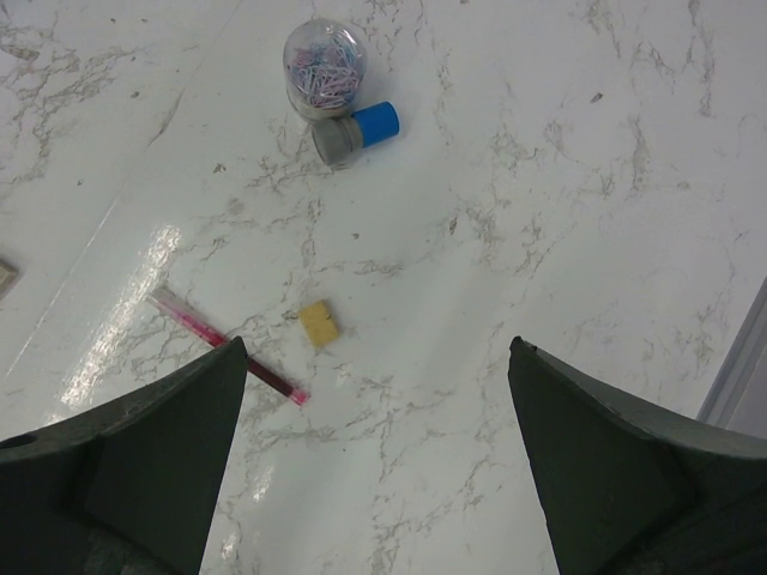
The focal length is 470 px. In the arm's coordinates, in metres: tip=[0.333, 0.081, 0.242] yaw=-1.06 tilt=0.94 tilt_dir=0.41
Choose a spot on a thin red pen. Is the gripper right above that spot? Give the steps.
Thin red pen: at (161, 298)
Going straight down, the gripper lands at: (338, 332)
Offset right in the image ≈ -0.135 m
Offset up in the image ≈ 0.027 m
Image right, in the arm's axes = (cos(yaw), sin(yaw)) = (cos(-1.06), sin(-1.06)) = (0.489, -0.872)
Image up, in the arm's axes = (-sin(yaw), cos(yaw)) = (0.872, 0.489)
Move = offset right * image right + offset up * image up = -0.135 * (0.489, -0.872) + 0.027 * (0.872, 0.489) = (-0.042, 0.131) m
Goal = tip + move = (0.333, 0.081) + (-0.042, 0.131) = (0.291, 0.212) m
Length of the move = sqrt((-0.042)^2 + 0.131^2) = 0.138 m
Lined up (within 0.02 m)? 0.138 >= 0.02, so no
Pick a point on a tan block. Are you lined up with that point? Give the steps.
Tan block: at (315, 316)
Going straight down, the gripper lands at: (338, 332)
Offset right in the image ≈ -0.018 m
Offset up in the image ≈ 0.012 m
Image right, in the arm's axes = (cos(yaw), sin(yaw)) = (cos(-1.06), sin(-1.06)) = (0.489, -0.872)
Image up, in the arm's axes = (-sin(yaw), cos(yaw)) = (0.872, 0.489)
Move = offset right * image right + offset up * image up = -0.018 * (0.489, -0.872) + 0.012 * (0.872, 0.489) = (0.002, 0.022) m
Goal = tip + move = (0.333, 0.081) + (0.002, 0.022) = (0.335, 0.103) m
Length of the move = sqrt(0.002^2 + 0.022^2) = 0.022 m
Lined up (within 0.02 m)? 0.022 >= 0.02, so no
